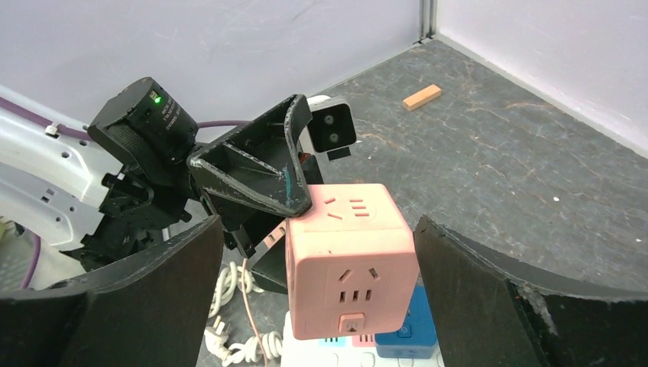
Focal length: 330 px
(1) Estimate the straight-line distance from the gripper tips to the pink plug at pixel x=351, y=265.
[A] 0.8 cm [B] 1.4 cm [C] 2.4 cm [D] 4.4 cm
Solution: C
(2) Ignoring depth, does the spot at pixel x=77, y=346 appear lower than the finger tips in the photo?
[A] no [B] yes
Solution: B
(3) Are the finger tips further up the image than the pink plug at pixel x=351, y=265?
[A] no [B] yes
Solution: B
